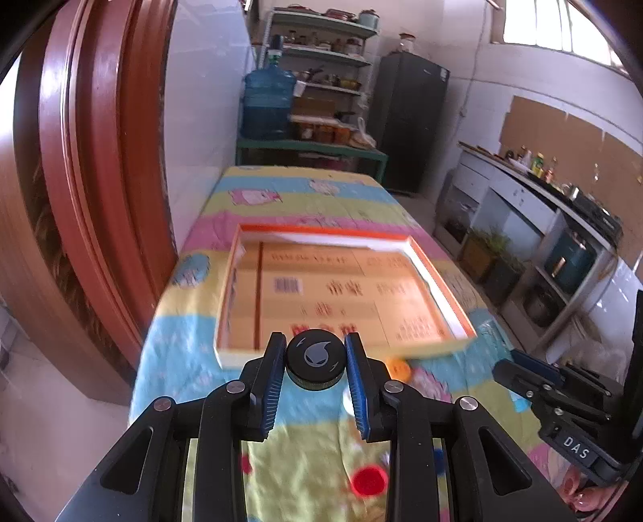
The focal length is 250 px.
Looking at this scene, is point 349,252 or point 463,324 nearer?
point 463,324

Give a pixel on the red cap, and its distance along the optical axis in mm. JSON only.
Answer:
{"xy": [369, 482], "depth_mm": 151}

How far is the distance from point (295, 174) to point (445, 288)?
57.0cm

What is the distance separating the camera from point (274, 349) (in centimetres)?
9.9

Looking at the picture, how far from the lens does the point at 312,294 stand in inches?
12.32

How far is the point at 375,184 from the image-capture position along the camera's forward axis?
0.762 metres

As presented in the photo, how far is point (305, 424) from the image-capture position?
0.192 metres

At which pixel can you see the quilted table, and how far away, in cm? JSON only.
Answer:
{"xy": [181, 333], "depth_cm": 23.9}

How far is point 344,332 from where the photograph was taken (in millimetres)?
280

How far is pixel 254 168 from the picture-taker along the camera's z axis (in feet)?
2.368

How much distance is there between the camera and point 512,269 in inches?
41.53

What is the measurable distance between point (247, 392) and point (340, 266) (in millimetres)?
310

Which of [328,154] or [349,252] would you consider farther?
[328,154]

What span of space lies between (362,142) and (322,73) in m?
1.420

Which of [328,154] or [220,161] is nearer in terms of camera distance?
[220,161]

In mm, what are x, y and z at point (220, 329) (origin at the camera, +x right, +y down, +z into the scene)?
(-94, 53, 225)

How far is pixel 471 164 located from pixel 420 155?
101.8 cm

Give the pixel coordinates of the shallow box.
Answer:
(241, 357)

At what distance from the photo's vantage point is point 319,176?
736 millimetres

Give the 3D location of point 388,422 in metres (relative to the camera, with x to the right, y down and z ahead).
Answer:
(0.021, 0.044, 0.062)

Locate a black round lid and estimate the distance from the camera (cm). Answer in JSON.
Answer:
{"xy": [316, 360], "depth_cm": 11.1}
